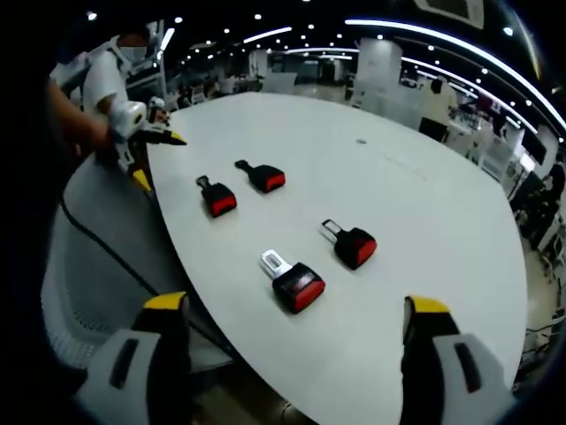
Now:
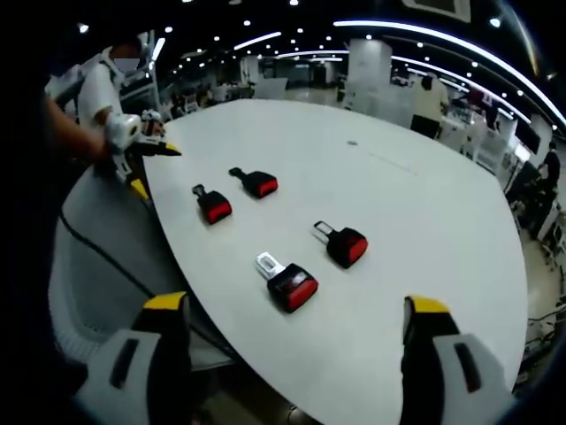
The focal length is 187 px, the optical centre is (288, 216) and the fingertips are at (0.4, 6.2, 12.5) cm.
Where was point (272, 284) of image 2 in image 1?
[277, 283]
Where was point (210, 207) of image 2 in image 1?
[215, 200]
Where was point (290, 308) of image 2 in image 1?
[295, 309]
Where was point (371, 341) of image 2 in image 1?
[375, 343]
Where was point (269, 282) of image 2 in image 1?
[274, 282]
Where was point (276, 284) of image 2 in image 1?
[282, 284]
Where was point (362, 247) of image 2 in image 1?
[370, 248]
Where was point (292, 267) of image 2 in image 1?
[299, 267]
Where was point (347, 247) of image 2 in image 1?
[355, 248]
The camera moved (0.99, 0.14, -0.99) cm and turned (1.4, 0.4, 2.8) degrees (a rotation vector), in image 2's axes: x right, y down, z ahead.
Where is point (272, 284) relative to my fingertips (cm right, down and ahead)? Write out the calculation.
In image 1: (277, 283)
Lens distortion: small
Corrected for the turn = (277, 283) rotated by (-1.4, -0.4, -2.8) degrees = (279, 289)
Disparity in x = 279 − 272 = 7 px, too small to triangulate
Depth by eye ≈ 21.3 cm
Right of the camera ≈ -2.0 cm
Down from the camera ≈ 8.2 cm
From the fingertips = (right, down, depth) − fingertips = (-2.0, 8.2, 21.3) − (0.4, 6.2, 12.5) = (-2.4, 2.0, 8.8) cm
Between the fingers? no
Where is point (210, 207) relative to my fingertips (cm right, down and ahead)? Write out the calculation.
In image 1: (215, 200)
Lens distortion: small
Corrected for the turn = (215, 200) rotated by (-1.4, -0.4, -2.8) degrees = (213, 208)
Disparity in x = 213 − 210 = 3 px, too small to triangulate
Depth by eye ≈ 31.2 cm
Right of the camera ≈ -13.8 cm
Down from the camera ≈ -1.5 cm
From the fingertips = (right, down, depth) − fingertips = (-13.8, -1.5, 31.2) − (0.4, 6.2, 12.5) = (-14.2, -7.7, 18.7) cm
Between the fingers? no
